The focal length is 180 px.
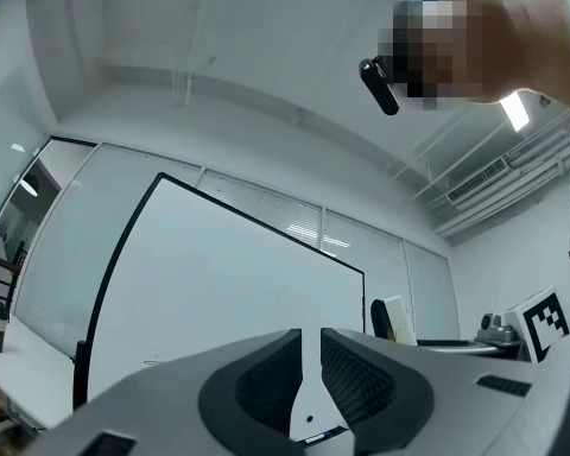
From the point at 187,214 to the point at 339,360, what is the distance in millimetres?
641

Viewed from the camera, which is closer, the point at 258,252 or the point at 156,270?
the point at 156,270

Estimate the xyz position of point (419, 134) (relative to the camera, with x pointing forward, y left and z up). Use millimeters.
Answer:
(1790, -1660, 1246)

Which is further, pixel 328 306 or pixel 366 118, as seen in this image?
pixel 366 118

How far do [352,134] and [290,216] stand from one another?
149.2 centimetres

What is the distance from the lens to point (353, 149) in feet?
7.474

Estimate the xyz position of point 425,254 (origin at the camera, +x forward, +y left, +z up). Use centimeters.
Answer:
(194.9, -187.9, -33.1)

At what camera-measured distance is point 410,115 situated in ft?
5.384

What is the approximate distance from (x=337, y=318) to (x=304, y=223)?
0.900 m

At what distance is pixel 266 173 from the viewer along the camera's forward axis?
165.1cm

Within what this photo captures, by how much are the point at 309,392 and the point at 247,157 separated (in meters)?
1.796

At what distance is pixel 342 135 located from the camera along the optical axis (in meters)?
2.155

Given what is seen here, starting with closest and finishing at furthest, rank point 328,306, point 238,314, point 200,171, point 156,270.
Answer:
point 156,270
point 238,314
point 328,306
point 200,171

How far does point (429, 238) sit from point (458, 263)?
73.7 centimetres

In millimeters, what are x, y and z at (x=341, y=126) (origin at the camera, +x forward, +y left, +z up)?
(1982, -649, 1253)

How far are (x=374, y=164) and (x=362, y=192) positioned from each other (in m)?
0.759

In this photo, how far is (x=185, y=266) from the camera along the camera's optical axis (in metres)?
0.531

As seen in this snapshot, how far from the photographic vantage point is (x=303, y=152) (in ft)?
6.385

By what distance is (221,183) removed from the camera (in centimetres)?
148.9

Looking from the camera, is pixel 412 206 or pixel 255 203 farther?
pixel 412 206

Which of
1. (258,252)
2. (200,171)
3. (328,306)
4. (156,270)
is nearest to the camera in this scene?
(156,270)

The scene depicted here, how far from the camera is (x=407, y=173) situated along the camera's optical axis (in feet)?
7.631

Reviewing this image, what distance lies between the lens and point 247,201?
1492 millimetres
